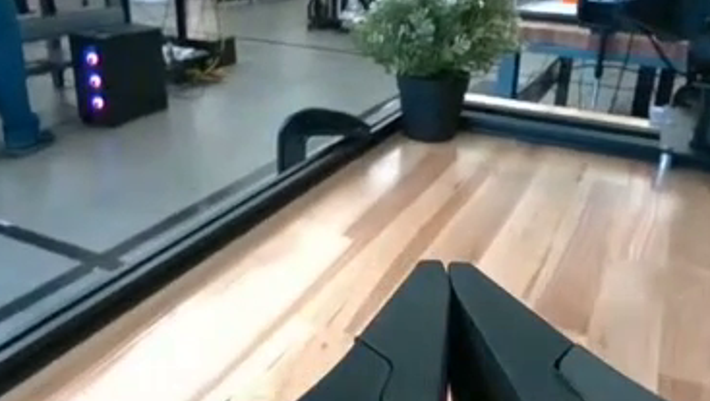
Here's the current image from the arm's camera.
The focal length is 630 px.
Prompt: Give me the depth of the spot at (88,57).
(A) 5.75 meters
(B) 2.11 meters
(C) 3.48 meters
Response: (C) 3.48 meters

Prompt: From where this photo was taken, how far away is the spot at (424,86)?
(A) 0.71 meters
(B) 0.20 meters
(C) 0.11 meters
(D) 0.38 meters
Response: (A) 0.71 meters

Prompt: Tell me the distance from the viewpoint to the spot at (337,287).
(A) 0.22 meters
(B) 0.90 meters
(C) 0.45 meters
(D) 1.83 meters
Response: (C) 0.45 meters

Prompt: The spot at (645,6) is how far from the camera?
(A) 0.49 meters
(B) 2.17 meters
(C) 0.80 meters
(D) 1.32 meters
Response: (A) 0.49 meters

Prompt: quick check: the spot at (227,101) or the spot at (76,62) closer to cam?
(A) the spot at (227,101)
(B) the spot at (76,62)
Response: (B) the spot at (76,62)

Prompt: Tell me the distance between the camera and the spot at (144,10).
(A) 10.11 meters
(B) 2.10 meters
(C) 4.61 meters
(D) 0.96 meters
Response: (C) 4.61 meters

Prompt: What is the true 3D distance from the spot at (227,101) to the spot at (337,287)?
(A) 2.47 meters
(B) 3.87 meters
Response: (B) 3.87 meters

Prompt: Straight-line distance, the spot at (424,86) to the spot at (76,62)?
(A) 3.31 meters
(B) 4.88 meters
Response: (A) 3.31 meters

